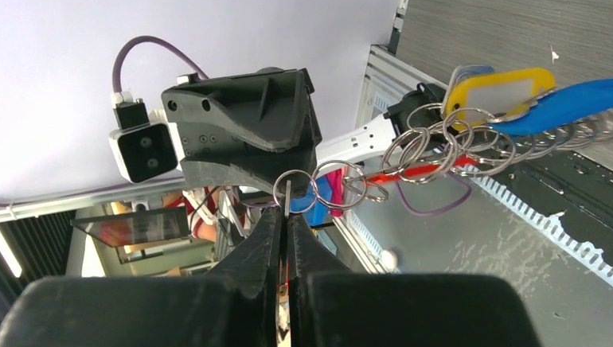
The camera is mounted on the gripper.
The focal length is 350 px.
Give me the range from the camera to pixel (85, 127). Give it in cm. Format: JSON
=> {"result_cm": 66.4}
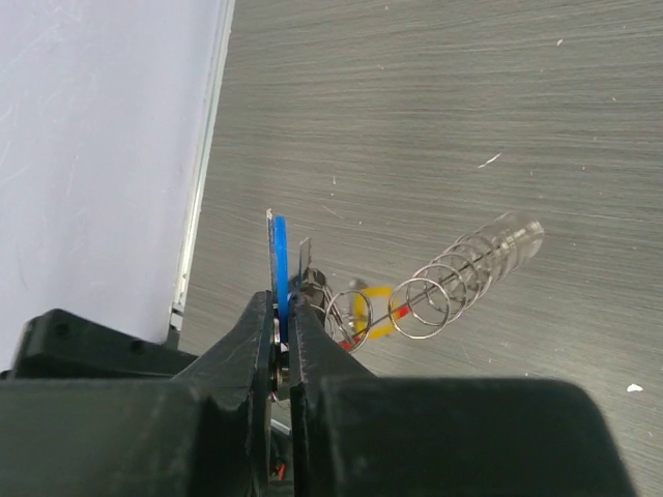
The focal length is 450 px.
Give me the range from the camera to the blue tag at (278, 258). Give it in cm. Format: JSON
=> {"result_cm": 12.5}
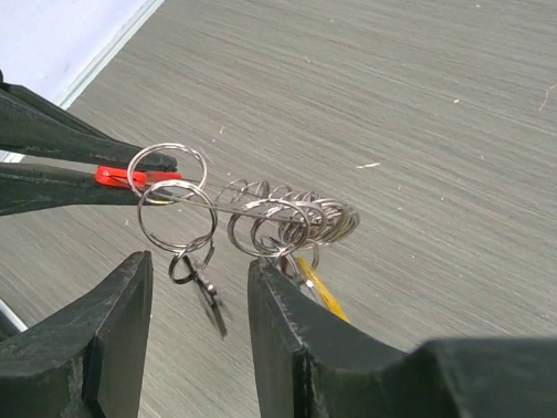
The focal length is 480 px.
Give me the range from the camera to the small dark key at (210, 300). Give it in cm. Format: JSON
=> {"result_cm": 49.8}
